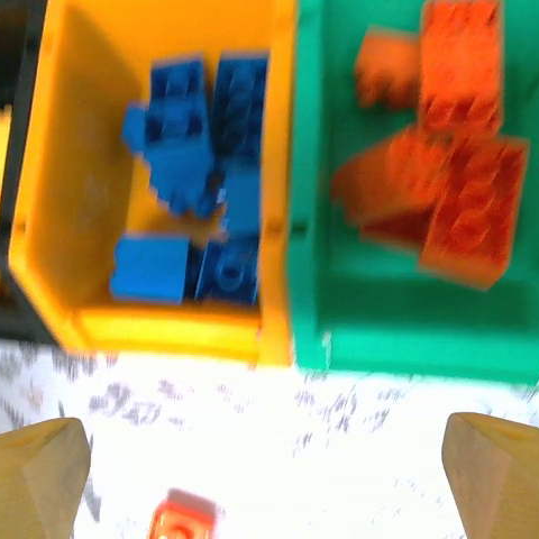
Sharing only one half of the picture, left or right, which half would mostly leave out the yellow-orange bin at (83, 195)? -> right
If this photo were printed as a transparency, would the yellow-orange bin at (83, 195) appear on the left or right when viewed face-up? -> left
